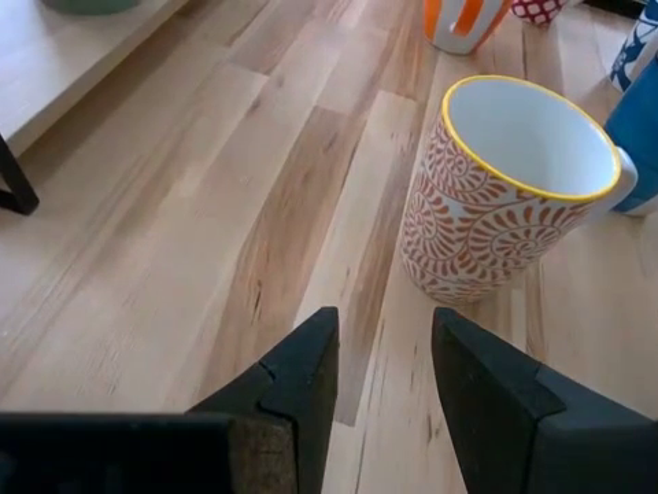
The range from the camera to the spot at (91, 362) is two hundred twelve millimetres.
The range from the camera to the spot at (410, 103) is three hundred seventy-nine millimetres.
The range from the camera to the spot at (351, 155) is three hundred twenty-seven millimetres.
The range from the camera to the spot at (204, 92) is three hundred forty-two millimetres.
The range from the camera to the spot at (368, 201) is three hundred three millimetres.
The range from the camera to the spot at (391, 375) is two hundred thirty-one millimetres.
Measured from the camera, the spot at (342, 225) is two hundred eighty-seven millimetres away.
